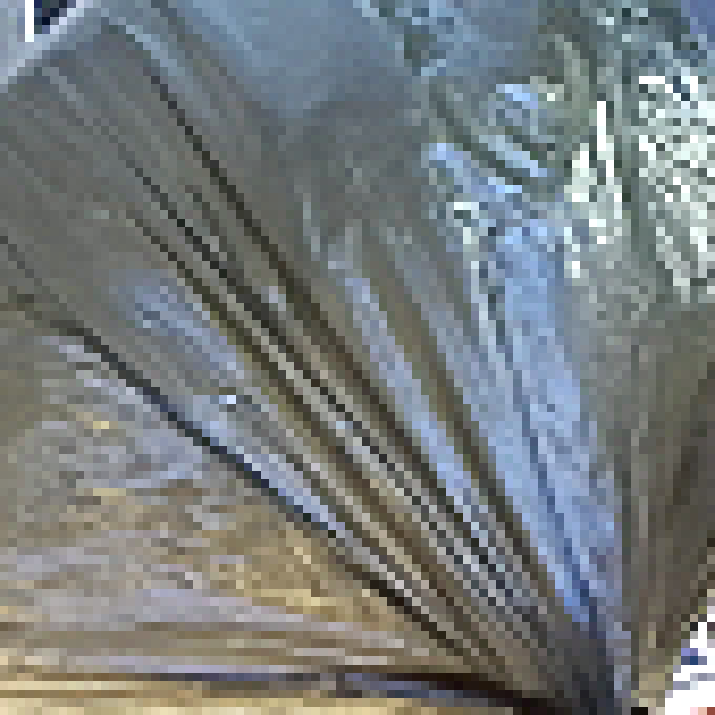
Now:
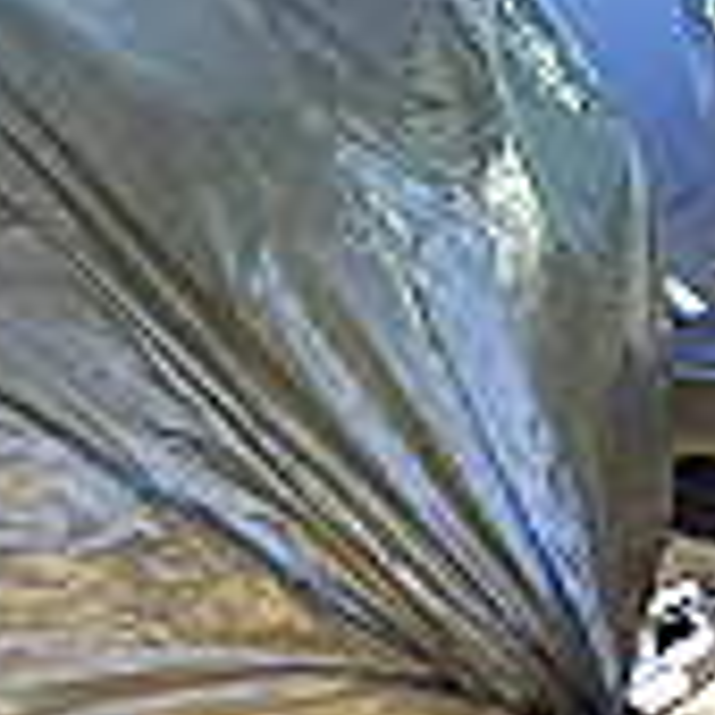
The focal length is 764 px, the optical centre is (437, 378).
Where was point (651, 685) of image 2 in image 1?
[704, 685]
